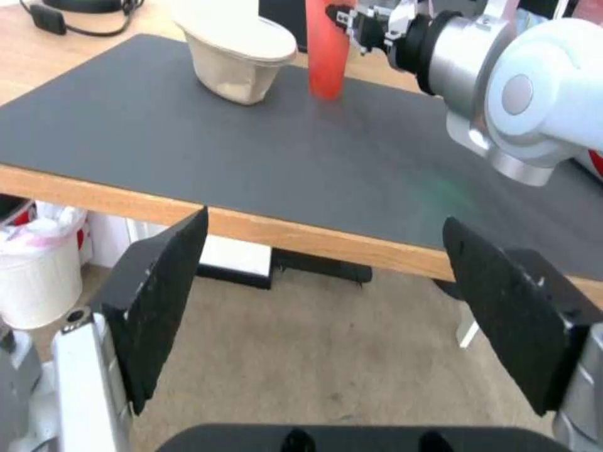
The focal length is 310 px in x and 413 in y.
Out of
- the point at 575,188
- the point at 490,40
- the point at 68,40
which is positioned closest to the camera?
the point at 490,40

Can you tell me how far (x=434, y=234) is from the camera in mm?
308

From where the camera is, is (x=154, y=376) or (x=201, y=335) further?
(x=201, y=335)

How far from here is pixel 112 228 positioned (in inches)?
43.58

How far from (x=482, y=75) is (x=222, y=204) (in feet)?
0.87

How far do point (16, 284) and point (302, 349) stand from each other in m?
0.87

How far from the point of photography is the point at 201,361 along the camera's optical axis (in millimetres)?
1017

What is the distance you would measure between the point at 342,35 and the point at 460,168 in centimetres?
22.2

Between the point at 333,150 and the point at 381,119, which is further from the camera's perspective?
the point at 381,119

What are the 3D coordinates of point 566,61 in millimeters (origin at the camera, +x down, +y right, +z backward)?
(-96, 206, -233)

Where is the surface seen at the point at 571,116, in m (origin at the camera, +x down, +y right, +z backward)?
(-0.063, 0.208, -0.231)

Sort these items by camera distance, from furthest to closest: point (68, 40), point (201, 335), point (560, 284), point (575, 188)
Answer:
point (201, 335) > point (68, 40) > point (575, 188) > point (560, 284)

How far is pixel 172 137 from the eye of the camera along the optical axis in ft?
1.15

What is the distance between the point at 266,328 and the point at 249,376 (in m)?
0.16

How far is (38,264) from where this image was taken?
0.87m

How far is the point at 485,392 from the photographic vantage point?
109.1 cm

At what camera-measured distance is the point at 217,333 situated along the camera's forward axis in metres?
1.09

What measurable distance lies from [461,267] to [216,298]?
1.16 metres

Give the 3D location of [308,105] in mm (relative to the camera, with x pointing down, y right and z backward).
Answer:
(-142, 14, -473)

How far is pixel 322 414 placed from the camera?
95.6 centimetres

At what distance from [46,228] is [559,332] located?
3.756ft

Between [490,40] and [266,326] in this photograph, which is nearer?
[490,40]

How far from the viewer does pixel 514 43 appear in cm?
26.6
